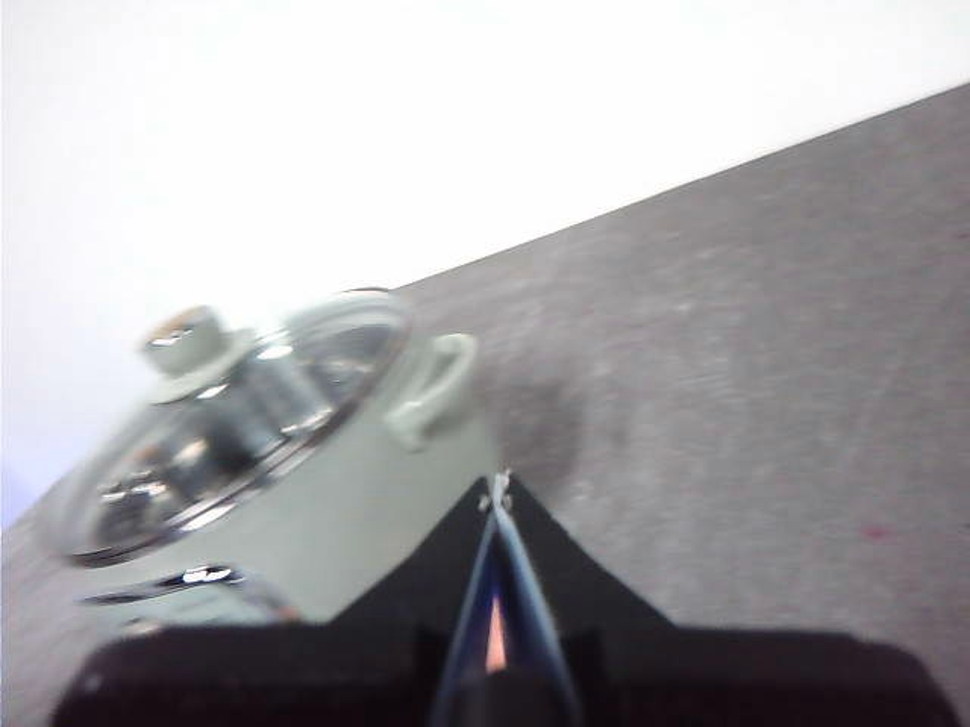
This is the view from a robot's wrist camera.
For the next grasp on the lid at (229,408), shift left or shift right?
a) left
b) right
a

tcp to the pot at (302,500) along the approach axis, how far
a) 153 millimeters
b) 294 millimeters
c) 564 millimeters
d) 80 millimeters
a

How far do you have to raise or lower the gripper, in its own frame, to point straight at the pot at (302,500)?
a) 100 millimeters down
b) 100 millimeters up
a

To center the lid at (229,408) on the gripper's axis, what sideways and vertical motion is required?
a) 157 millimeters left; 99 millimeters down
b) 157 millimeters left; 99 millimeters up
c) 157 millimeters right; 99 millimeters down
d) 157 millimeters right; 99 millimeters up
a

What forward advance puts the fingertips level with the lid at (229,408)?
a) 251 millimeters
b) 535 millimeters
a

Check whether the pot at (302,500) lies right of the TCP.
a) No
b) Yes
a

